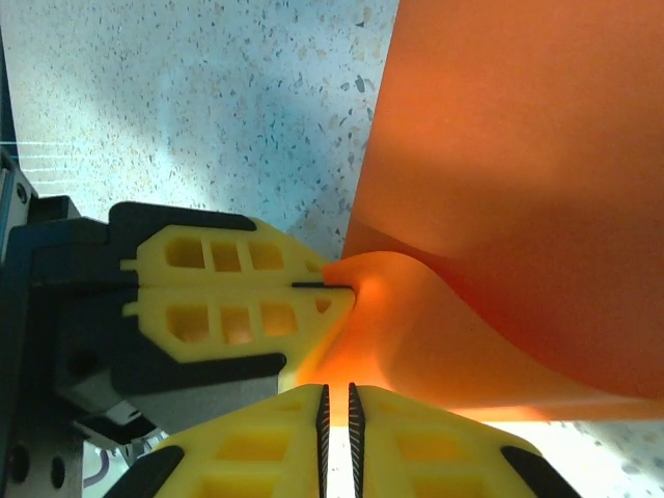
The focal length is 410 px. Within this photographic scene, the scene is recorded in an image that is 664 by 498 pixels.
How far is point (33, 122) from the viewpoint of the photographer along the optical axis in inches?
16.07

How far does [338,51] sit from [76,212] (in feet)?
0.330

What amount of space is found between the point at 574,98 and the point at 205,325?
9.5 centimetres

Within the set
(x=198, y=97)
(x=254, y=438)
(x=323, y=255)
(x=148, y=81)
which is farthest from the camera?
(x=148, y=81)

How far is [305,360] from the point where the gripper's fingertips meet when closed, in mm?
15

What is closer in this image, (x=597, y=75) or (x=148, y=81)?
(x=597, y=75)

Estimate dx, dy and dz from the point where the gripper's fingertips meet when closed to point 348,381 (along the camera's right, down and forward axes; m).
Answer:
(0.003, 0.006, 0.035)

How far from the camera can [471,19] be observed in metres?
0.093

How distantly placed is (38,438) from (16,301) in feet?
0.092

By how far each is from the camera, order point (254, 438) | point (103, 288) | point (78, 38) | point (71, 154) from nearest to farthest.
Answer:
point (254, 438) → point (103, 288) → point (78, 38) → point (71, 154)

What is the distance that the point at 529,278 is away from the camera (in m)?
0.093

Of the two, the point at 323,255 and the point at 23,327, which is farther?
the point at 323,255

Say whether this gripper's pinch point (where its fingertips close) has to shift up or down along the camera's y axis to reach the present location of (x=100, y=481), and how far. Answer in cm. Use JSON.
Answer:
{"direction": "down", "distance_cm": 18.3}

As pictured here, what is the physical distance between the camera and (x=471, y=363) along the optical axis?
0.104 m

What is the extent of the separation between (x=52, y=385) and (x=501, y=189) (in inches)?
4.31

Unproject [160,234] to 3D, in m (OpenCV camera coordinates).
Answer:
(-0.045, -0.005, 0.106)

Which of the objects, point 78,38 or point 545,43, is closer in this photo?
point 545,43

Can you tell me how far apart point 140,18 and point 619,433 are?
25.8 cm

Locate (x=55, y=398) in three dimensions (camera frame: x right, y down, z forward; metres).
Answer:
(-0.061, 0.032, 0.088)

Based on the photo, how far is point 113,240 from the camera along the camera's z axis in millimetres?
98

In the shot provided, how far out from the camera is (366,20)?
0.370ft

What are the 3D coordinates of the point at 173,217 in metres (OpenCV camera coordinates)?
(-0.044, -0.010, 0.111)

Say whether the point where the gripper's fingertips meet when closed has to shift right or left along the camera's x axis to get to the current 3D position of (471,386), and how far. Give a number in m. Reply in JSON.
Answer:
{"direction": "right", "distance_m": 0.034}

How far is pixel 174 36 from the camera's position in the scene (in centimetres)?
18.7

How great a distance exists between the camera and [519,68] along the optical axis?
3.44 inches

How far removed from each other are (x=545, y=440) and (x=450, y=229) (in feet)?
0.185

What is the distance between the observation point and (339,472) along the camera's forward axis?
0.514ft
